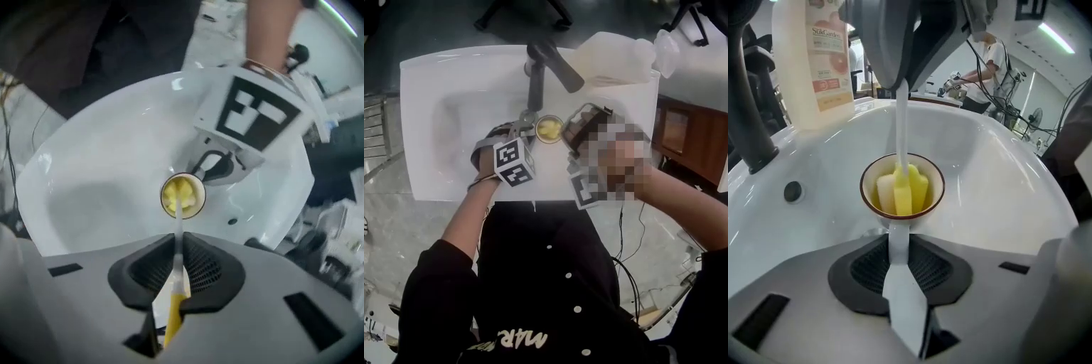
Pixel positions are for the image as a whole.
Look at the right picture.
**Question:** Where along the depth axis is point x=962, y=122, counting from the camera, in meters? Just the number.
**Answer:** 0.225

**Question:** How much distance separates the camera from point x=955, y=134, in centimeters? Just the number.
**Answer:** 23.9

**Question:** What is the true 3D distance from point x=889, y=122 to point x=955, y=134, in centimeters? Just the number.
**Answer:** 15.8

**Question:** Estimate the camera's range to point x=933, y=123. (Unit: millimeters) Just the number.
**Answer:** 236

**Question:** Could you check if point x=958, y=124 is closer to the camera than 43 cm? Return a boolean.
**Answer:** True

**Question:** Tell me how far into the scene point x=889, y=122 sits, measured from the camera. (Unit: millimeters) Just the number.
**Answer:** 228

